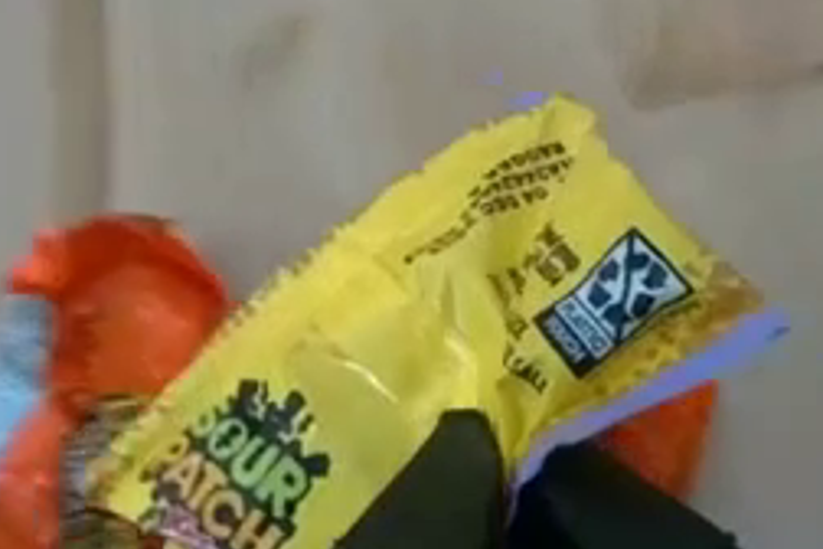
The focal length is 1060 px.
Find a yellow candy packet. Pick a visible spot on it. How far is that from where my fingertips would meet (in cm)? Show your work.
Where the fingertips would meet: at (505, 457), depth ≈ 11.0 cm
Yellow candy packet: at (511, 289), depth ≈ 11.5 cm
Forward = object depth - fingertip depth = 11.5 - 11.0 = 0.5 cm
Right of the fingertips ≈ 0.1 cm
Down from the fingertips ≈ -1.7 cm
Distance = √(forward² + right² + down²) = √(0.5² + 0.1² + (-1.7)²) = 1.8 cm
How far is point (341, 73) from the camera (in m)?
0.18
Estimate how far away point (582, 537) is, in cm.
7.7
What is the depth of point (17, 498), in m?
0.14
